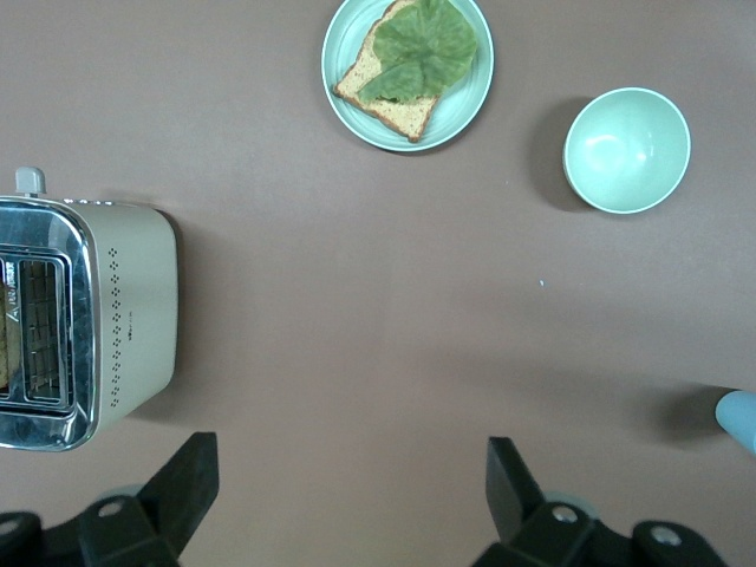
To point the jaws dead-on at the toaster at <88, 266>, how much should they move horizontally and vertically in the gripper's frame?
26.4cm to the left, 6.0cm up
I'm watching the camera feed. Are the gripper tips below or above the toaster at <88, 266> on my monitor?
below
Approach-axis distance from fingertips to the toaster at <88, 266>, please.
26.5cm
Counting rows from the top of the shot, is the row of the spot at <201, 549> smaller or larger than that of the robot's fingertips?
larger
